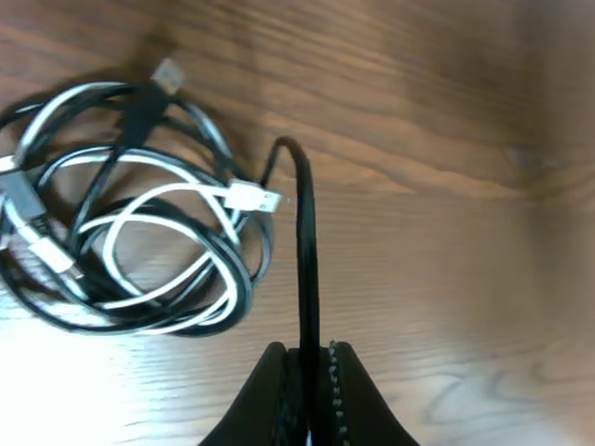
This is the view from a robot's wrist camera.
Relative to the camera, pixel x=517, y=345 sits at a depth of 0.43 metres.
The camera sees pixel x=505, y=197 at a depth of 0.36 metres.
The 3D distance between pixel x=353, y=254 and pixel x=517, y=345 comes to 0.27 metres.
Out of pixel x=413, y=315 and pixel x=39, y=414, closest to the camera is pixel x=39, y=414.
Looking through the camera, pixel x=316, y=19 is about 0.24 metres away.
